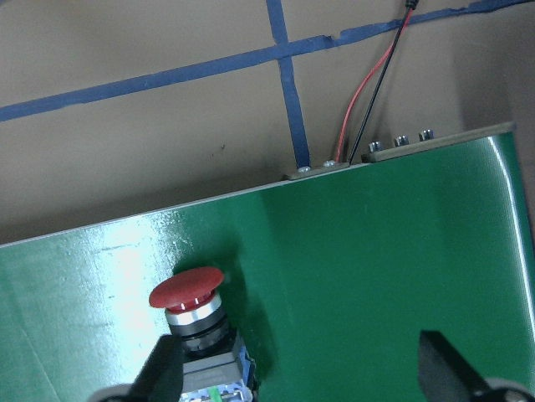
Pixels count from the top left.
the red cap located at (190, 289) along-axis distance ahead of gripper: 4.2 centimeters
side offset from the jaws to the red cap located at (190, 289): Left by 5.3 centimeters
